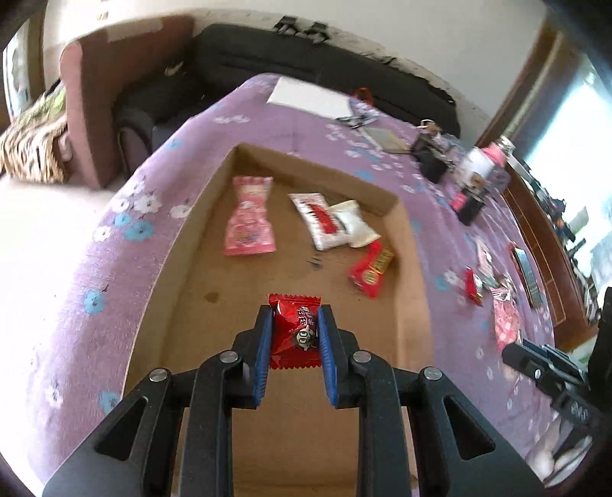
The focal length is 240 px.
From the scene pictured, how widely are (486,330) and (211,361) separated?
0.35 metres

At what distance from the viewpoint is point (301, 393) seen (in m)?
0.15

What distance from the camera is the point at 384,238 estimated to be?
10.44 inches

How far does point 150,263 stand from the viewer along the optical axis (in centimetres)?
16.6

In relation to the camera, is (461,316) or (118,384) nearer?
(118,384)

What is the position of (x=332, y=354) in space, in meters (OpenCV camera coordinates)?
(0.014, 0.039, 0.081)

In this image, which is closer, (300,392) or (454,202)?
(300,392)

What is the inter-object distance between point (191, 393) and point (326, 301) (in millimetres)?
147

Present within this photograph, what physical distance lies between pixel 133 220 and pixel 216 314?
0.386 ft

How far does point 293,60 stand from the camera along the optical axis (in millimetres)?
1049

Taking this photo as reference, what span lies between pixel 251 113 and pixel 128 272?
32.0 cm

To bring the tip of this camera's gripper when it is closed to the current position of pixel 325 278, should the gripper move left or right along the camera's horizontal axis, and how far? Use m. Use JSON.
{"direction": "right", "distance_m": 0.028}

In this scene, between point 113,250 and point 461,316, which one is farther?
point 461,316

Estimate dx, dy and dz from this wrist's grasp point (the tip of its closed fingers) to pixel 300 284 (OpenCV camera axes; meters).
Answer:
(0.005, -0.006, 0.069)

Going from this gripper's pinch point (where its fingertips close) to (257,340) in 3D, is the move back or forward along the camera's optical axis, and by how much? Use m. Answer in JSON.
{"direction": "back", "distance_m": 0.040}

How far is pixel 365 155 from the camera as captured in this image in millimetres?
379

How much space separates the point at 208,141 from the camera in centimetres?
27.0

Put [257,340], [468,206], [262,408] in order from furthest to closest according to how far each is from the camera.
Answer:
[468,206], [262,408], [257,340]

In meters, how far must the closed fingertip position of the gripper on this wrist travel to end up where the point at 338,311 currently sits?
0.08

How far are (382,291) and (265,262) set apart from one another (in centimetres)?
11.8

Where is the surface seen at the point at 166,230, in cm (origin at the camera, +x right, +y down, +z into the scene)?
(-11.3, -1.8, 18.7)

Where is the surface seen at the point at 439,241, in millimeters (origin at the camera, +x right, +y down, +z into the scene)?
(213, -15, 302)

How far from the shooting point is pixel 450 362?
198 mm

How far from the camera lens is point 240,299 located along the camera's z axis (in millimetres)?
178

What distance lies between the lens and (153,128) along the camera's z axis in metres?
0.85

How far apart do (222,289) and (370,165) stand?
31.1cm

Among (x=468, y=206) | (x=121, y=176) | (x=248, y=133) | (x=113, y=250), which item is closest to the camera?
(x=113, y=250)
